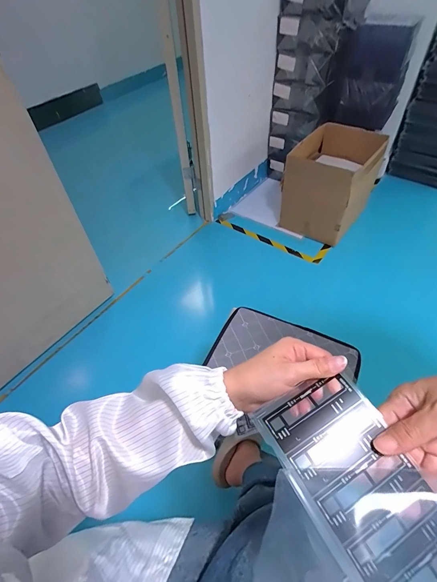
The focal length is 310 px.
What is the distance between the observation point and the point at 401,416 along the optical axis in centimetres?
27.3

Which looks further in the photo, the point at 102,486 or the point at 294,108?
the point at 294,108

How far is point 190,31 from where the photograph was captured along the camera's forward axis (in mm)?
1155

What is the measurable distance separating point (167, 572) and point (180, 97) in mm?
1550

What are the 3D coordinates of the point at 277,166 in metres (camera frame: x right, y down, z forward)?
(0.377, -0.793, 1.984)

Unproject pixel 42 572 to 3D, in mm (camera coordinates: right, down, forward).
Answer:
(-218, 350, 386)

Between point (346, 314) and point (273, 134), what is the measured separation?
4.237 ft

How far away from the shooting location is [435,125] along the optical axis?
5.660 feet

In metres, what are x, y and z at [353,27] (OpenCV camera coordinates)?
(0.632, -1.243, 1.464)

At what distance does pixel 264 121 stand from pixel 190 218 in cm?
81.2

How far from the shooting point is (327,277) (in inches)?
87.14

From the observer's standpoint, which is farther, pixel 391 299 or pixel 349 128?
pixel 391 299

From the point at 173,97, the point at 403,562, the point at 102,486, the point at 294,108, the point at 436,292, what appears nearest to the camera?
the point at 403,562

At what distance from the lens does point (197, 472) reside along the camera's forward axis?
81.8 centimetres

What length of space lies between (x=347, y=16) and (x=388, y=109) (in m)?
0.46

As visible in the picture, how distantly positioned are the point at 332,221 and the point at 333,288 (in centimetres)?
82.6

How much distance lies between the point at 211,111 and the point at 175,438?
1765 millimetres

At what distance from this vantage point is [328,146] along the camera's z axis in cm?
172.5

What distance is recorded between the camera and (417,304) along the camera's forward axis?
6.736 ft

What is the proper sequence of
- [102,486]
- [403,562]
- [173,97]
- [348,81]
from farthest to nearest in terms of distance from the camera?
[348,81] → [173,97] → [102,486] → [403,562]

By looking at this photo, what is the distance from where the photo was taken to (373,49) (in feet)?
4.76

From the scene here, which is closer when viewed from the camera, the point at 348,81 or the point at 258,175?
the point at 348,81

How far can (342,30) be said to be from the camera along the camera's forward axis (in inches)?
56.68
